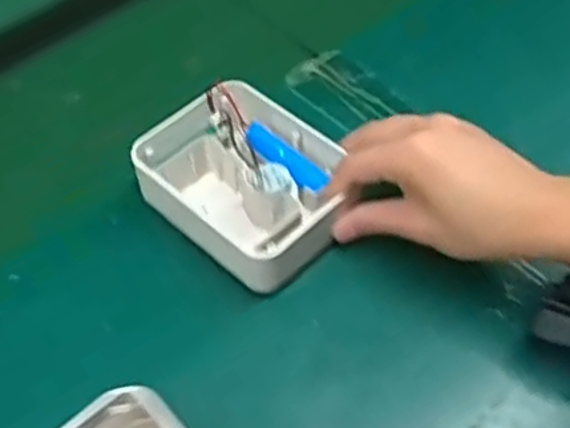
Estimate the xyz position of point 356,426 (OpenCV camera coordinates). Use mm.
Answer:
(39, 116, 436)

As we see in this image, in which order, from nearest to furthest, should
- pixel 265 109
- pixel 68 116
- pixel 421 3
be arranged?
pixel 265 109 → pixel 68 116 → pixel 421 3

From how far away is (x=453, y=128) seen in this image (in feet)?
1.477

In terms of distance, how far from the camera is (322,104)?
58.6cm

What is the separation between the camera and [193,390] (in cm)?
46.3

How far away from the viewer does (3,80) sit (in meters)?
0.643

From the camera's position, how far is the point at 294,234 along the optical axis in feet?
1.555

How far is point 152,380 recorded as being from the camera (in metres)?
0.474

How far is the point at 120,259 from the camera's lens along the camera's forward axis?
1.660ft

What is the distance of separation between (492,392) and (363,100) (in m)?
0.235

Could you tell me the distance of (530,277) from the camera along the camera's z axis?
488mm

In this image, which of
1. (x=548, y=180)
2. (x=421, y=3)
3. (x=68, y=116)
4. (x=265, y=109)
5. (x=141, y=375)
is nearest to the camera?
(x=548, y=180)

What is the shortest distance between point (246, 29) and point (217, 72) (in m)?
0.061

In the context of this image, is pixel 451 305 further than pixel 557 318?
Yes

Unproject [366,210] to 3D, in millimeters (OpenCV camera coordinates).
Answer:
(49, -2, 482)

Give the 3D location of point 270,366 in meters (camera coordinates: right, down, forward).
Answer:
(-0.009, 0.089, 0.464)

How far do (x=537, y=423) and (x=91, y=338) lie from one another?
265mm

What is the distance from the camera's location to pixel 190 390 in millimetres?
463

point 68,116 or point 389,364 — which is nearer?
point 389,364

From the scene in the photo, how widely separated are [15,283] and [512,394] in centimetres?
30.9

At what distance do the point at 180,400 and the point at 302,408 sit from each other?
0.237ft

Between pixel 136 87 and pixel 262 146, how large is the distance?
0.165m

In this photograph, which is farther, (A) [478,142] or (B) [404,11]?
(B) [404,11]
